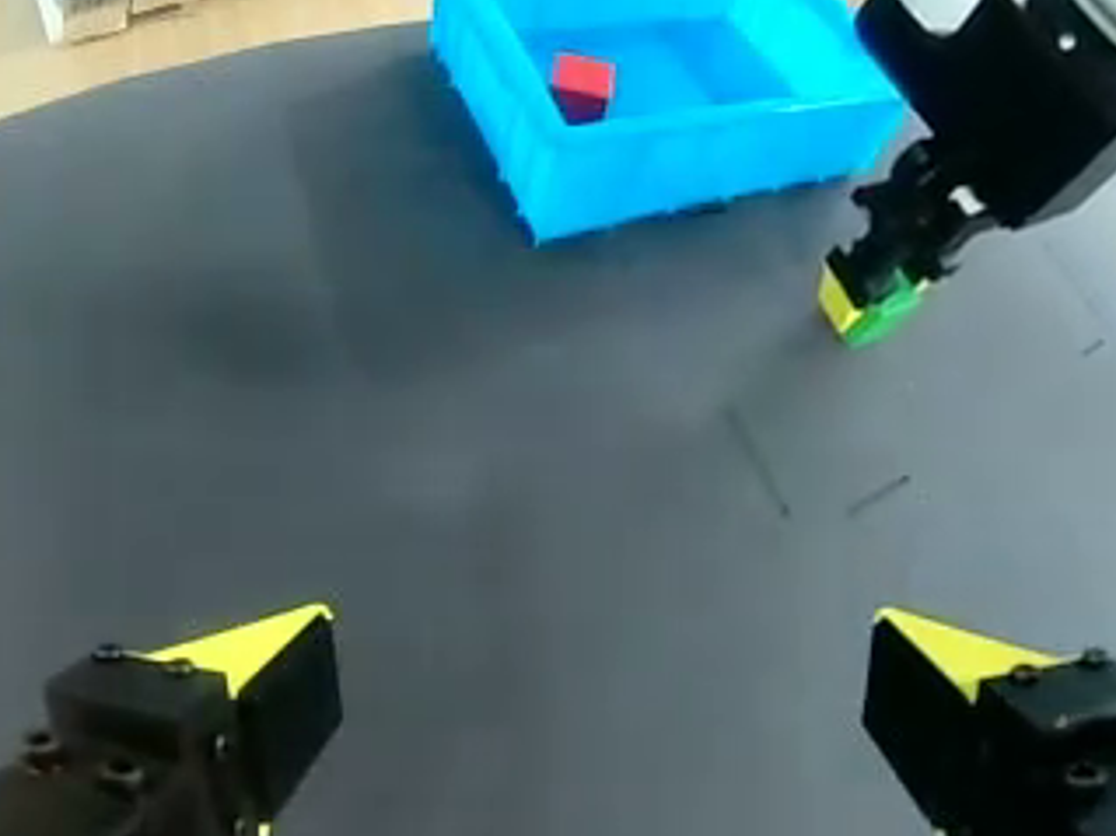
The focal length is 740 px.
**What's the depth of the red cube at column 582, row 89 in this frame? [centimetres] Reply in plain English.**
In this image, the depth of the red cube at column 582, row 89 is roughly 34 cm.

